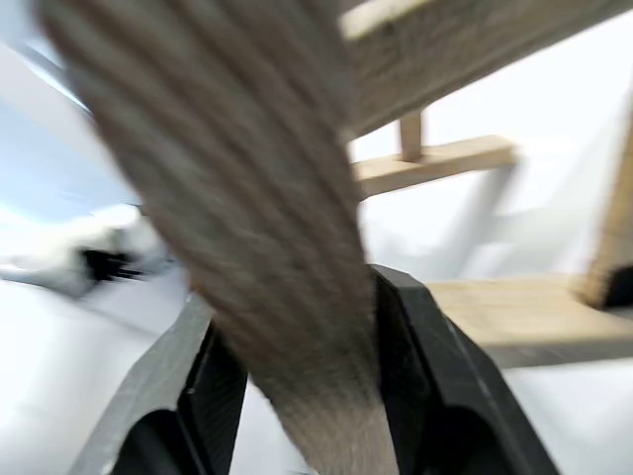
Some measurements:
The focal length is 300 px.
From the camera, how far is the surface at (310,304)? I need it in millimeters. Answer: 62 mm.
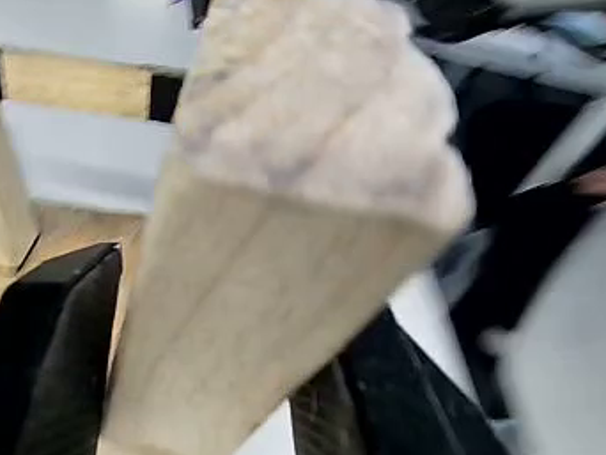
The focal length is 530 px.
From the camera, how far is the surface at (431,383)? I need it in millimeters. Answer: 64 mm.
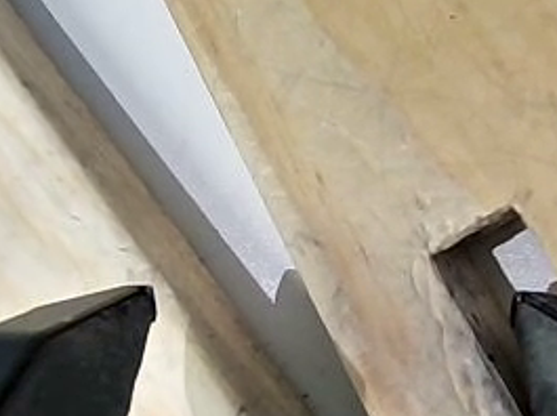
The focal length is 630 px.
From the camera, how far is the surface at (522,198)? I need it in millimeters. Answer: 95 mm.
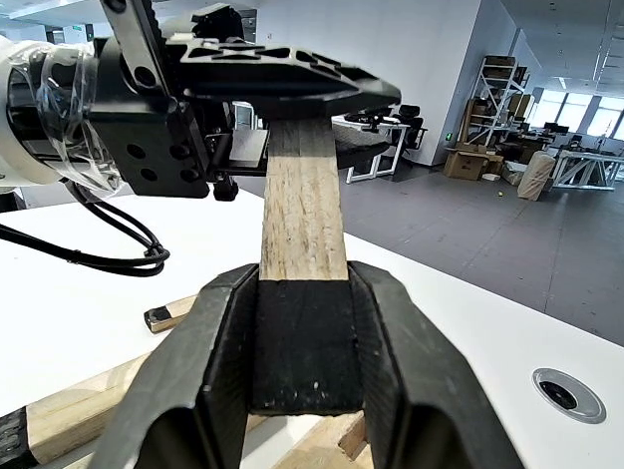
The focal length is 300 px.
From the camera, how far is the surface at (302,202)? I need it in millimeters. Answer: 112 mm.
